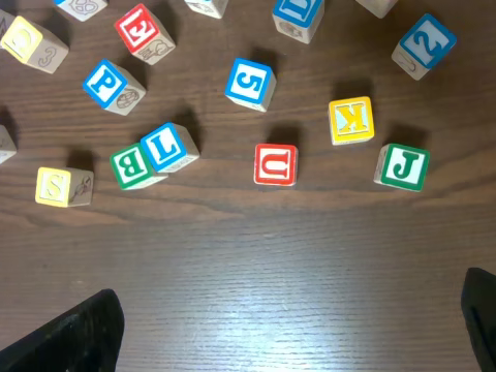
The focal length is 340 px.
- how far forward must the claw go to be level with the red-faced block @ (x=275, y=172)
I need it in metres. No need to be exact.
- 0.16 metres.
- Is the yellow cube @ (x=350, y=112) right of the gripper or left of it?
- Right.
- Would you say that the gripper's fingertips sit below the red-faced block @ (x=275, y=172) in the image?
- Yes.
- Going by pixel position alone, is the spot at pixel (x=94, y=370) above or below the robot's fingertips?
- Below.
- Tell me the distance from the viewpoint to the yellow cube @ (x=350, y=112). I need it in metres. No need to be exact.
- 0.24 metres.
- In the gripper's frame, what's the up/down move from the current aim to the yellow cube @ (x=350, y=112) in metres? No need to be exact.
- 0.02 metres up.
